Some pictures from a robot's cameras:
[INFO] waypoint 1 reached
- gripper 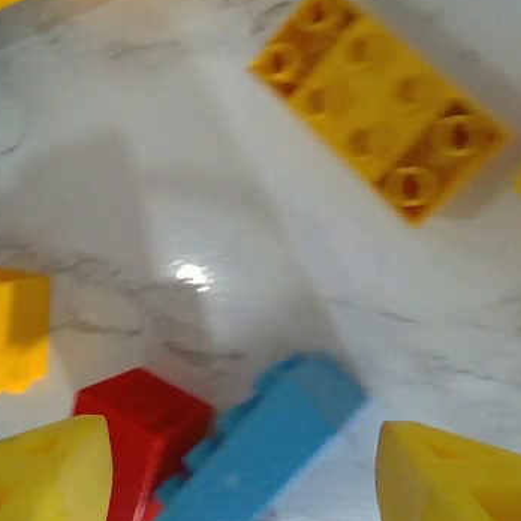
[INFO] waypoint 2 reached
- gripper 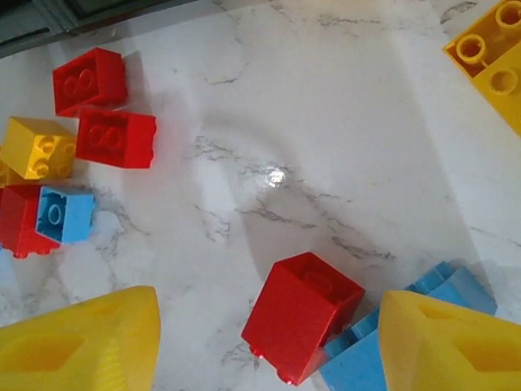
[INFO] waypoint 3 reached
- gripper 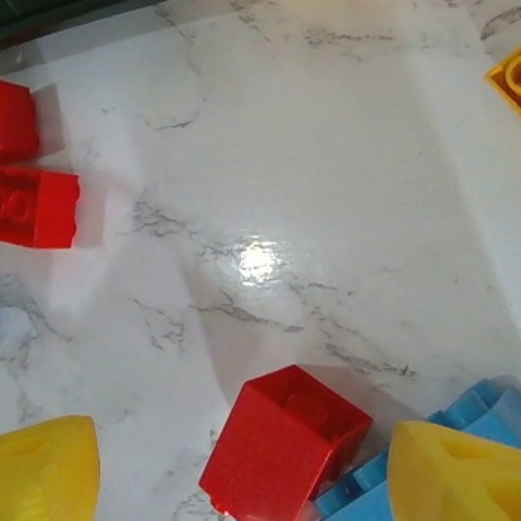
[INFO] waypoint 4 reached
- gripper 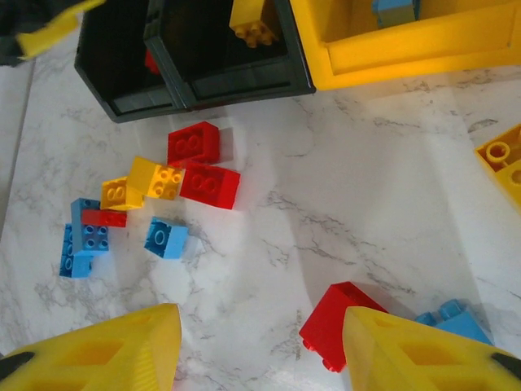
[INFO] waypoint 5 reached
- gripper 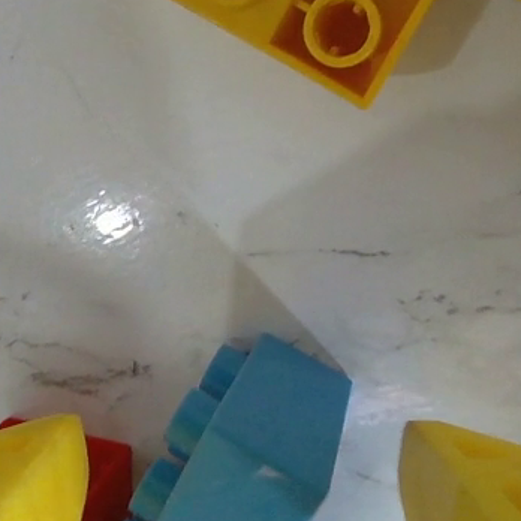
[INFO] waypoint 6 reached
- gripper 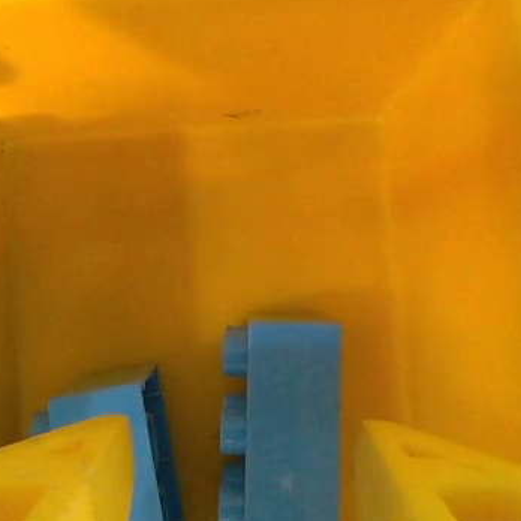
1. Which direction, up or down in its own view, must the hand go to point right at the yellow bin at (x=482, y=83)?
Up.
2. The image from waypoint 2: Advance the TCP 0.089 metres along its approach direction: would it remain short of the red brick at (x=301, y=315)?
Nope.
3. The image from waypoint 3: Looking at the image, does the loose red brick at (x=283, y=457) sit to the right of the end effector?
Yep.
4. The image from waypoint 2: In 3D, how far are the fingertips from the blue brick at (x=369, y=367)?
Approximately 0.088 metres.
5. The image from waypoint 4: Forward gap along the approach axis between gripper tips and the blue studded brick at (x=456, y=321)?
Approximately 0.045 metres.
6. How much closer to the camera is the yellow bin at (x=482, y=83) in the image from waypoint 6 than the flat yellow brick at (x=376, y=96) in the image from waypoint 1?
0.056 metres.
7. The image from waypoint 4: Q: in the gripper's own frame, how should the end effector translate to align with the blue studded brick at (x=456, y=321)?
0.093 metres right; 0.046 metres down.
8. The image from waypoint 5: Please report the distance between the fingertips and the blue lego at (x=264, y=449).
Approximately 0.012 metres.
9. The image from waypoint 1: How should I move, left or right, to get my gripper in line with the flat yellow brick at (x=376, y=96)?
Right.
